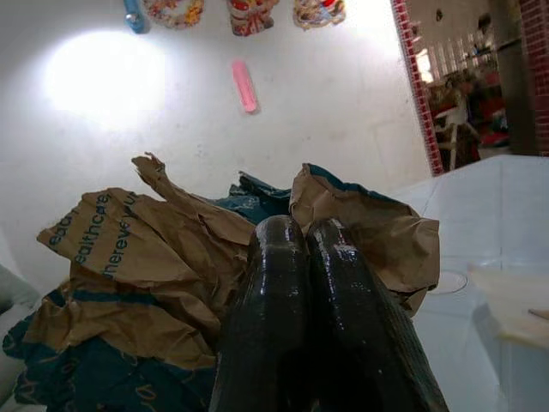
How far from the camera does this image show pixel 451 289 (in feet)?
1.05

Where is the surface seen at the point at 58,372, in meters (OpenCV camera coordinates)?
(-0.057, 0.044, 0.091)

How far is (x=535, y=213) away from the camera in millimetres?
429

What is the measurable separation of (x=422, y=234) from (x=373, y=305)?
0.155 ft

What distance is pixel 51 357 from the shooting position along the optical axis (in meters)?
0.09

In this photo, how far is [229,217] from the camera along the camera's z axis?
0.12 meters

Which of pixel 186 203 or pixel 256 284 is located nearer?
pixel 256 284

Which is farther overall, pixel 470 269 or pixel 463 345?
pixel 470 269

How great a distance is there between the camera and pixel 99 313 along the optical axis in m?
0.10

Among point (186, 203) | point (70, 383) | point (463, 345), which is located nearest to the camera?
point (70, 383)

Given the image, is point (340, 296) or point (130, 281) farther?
point (130, 281)

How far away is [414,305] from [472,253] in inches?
13.03

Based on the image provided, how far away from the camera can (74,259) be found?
10.6 cm

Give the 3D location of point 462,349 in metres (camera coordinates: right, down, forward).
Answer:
(0.131, 0.102, 0.244)

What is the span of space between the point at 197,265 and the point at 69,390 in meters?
0.05

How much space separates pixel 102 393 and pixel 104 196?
0.06 metres

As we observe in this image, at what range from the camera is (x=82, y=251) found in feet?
0.35

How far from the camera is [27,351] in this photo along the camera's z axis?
9.5 cm

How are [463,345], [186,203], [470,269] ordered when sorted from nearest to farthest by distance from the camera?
[186,203], [463,345], [470,269]

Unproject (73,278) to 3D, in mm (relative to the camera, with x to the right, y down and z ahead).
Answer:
(-60, 22, 104)

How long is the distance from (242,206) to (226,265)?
0.02m

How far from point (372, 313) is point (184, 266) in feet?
0.21

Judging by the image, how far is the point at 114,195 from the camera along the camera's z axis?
121 millimetres
